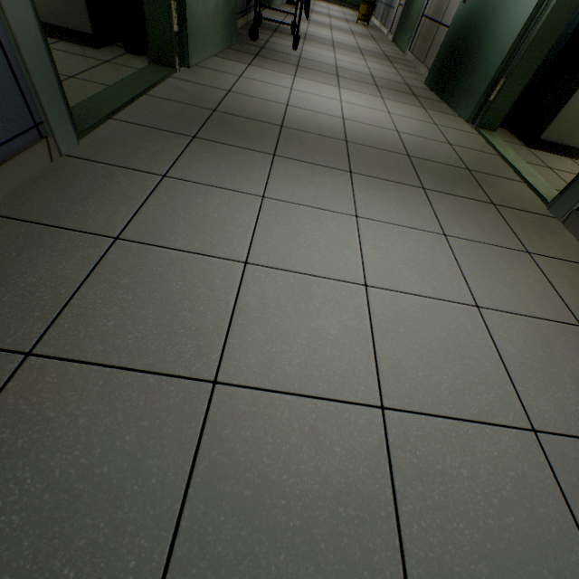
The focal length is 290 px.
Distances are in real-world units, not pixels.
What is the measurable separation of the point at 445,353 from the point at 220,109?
2210mm

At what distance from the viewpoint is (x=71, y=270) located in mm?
979

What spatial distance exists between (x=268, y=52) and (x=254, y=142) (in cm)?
275

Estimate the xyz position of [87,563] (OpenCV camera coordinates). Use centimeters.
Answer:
(-39, 52, 55)

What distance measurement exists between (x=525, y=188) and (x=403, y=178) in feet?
3.63

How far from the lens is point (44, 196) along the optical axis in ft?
3.91

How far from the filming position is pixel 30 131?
4.04 ft

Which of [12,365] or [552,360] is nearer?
[12,365]

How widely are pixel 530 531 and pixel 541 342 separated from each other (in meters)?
0.73

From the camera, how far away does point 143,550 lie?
0.58 m

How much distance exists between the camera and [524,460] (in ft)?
2.77

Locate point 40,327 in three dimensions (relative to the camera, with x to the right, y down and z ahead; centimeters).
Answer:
(-72, 11, 83)

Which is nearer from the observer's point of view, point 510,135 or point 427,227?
point 427,227

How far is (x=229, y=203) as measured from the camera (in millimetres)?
1402

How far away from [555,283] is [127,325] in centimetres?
195

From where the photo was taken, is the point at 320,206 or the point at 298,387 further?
the point at 320,206

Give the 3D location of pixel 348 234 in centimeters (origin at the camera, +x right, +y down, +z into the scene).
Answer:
(29, -27, 141)

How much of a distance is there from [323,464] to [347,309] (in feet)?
1.74

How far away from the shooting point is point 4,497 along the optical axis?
1.94 ft

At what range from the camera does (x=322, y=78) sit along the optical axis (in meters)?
3.34

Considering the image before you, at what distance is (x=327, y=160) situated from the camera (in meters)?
1.92

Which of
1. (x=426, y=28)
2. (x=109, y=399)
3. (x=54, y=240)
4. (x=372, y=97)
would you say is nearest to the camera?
(x=109, y=399)

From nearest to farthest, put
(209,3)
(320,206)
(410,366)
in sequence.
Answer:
(410,366) → (320,206) → (209,3)
